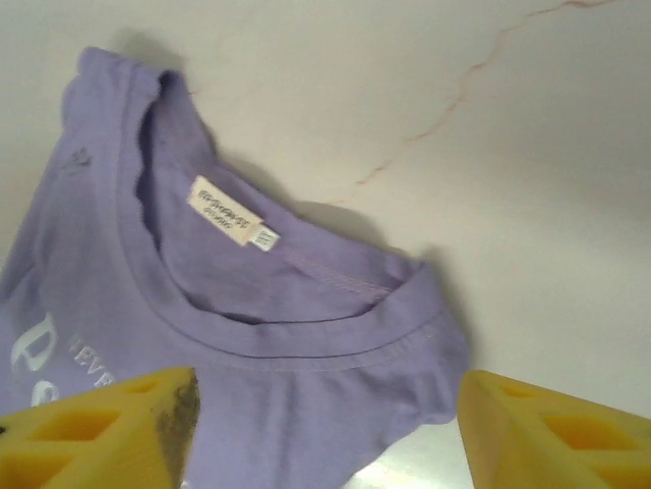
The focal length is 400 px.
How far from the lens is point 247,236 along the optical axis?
207mm

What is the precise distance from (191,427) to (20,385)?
0.280 m

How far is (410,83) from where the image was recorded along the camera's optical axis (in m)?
0.178

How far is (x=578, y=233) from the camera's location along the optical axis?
0.151m

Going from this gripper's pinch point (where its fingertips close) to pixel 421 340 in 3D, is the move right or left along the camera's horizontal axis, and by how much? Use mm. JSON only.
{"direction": "right", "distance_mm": 41}

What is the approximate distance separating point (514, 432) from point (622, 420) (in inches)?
0.72

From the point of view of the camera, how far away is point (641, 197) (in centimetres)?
14.3

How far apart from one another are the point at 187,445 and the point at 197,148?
0.580 feet

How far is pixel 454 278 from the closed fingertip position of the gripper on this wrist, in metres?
0.095

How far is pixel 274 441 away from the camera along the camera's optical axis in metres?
0.198

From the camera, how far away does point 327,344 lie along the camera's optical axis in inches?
7.60

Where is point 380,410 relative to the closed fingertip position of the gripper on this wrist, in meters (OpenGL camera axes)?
(0.025, -0.042, -0.088)

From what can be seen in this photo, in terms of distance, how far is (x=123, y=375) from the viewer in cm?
24.1

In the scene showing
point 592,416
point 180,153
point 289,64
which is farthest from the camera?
point 180,153

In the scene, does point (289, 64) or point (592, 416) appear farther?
point (289, 64)

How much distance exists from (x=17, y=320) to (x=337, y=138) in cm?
27.0

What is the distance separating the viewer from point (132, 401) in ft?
0.238

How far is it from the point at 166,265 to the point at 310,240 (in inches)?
3.47

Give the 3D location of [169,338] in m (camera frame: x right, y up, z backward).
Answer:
(-0.086, -0.052, -0.221)

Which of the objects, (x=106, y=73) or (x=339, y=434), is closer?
(x=339, y=434)

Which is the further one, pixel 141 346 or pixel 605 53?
pixel 141 346

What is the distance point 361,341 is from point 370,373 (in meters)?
0.015

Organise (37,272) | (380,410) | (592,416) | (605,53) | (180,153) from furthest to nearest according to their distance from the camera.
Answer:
(37,272)
(180,153)
(380,410)
(605,53)
(592,416)

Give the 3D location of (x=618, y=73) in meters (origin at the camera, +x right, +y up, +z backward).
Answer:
(0.109, 0.063, -0.146)

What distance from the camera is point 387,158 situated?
0.183 meters

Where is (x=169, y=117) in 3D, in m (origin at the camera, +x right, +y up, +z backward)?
(-0.092, 0.076, -0.237)

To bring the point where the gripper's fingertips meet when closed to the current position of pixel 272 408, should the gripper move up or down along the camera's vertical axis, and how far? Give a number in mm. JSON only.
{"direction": "down", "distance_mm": 47}
